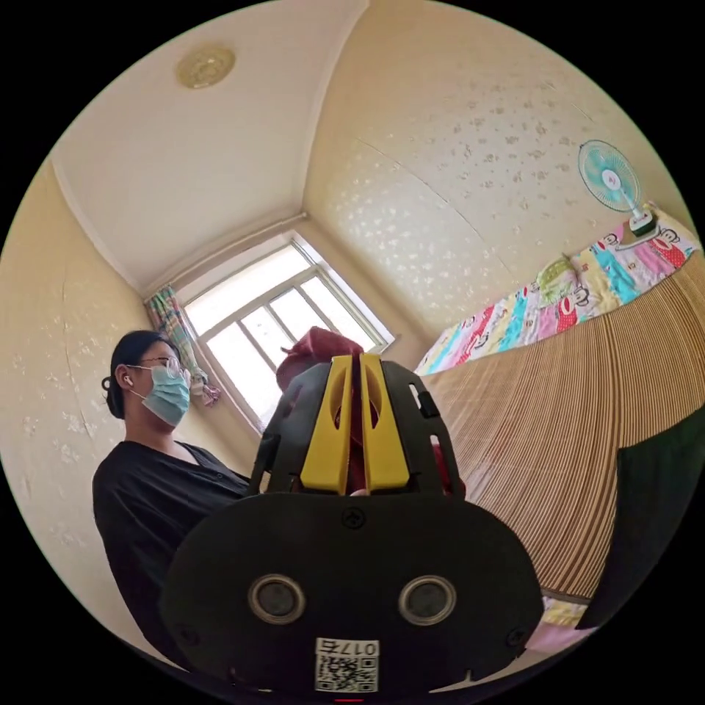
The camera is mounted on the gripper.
Say the depth of the point at (447, 512). Answer in cm. Roughly is fine. Just the number. 4
What's the straight distance from the point at (438, 514) over to the point at (311, 512), in cm? Roughly is fine. Just the number. 3
Tell me the distance between the point at (447, 512) and the point at (324, 529). Answer in cm. Roughly is fine. Just the number. 3
distance from camera to the point at (405, 516), in cm? Roughly is fine. Just the number. 4
What's the 3D distance the point at (386, 542) to the point at (314, 530), in cm? Roughly is fine. Just the number. 2
For this image, determine the depth of the point at (386, 542). Answer in cm. Roughly is fine. Just the number. 4
Tell me the distance from the camera to the point at (311, 512). Answer in cm. Roughly is fine. Just the number. 5
What's the depth of the point at (438, 514) in this frame, in cm? Roughly is fine. Just the number. 4
